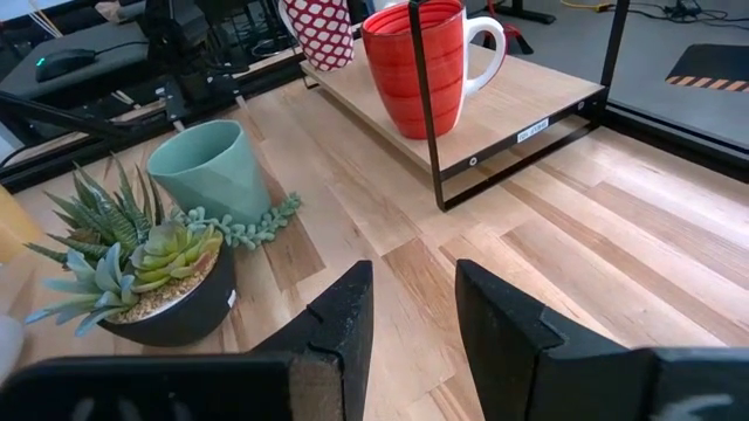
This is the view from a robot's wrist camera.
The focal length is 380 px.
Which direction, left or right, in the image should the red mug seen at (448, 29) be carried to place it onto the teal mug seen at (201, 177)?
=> left
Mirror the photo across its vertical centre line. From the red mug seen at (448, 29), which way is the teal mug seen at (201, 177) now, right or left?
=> right
